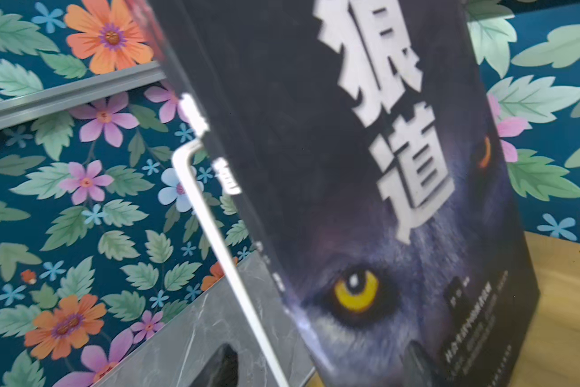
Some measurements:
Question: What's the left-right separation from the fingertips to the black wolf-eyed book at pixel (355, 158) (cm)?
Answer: 1.6 right

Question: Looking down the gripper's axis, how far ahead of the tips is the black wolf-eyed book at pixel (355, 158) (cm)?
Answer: 4.0

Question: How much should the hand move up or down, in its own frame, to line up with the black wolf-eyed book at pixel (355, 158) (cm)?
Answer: 4.6 up

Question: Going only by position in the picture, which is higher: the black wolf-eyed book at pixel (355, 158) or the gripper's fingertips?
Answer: the black wolf-eyed book at pixel (355, 158)

